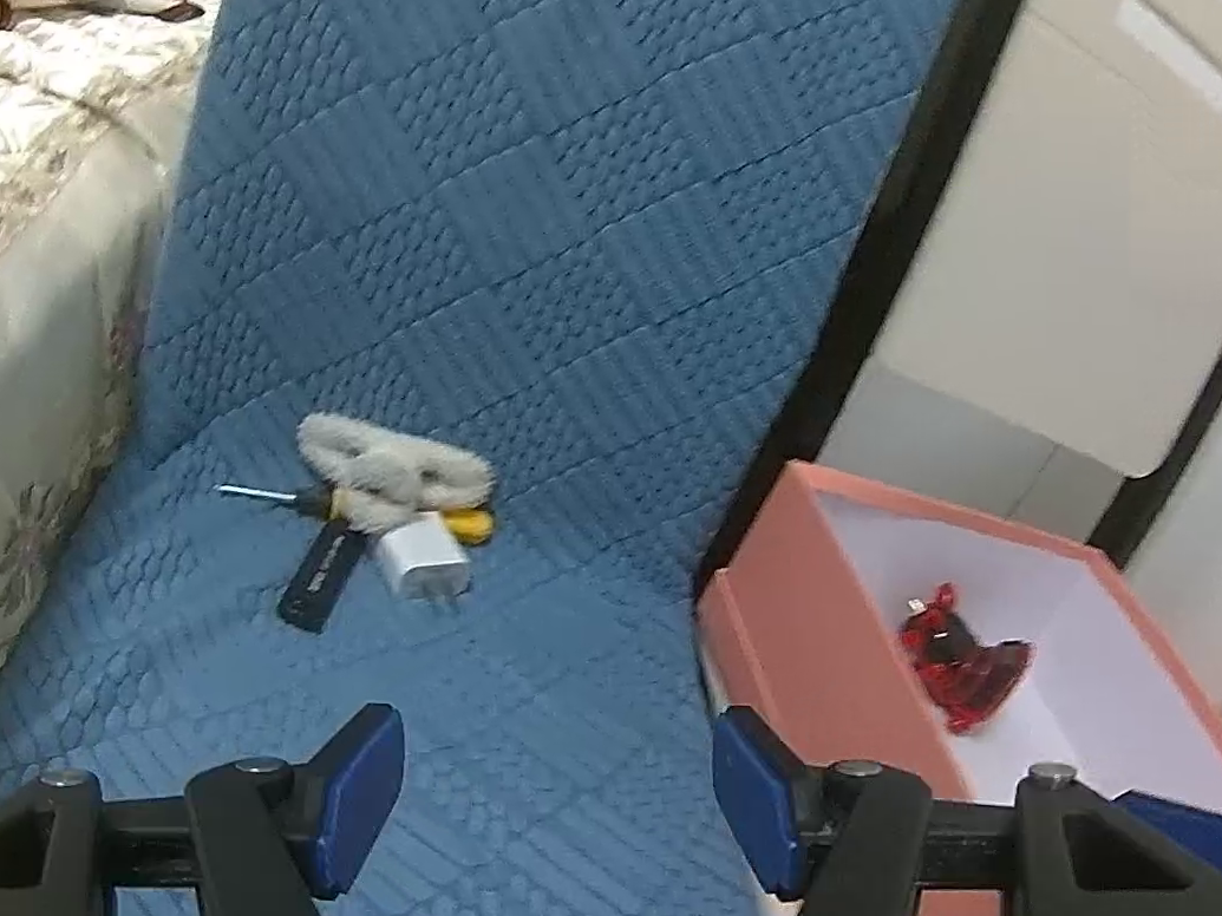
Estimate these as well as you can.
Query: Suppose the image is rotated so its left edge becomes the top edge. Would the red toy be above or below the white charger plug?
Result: Below.
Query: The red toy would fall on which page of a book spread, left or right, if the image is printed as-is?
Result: Right.
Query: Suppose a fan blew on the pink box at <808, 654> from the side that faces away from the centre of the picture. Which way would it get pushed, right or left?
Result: Left.
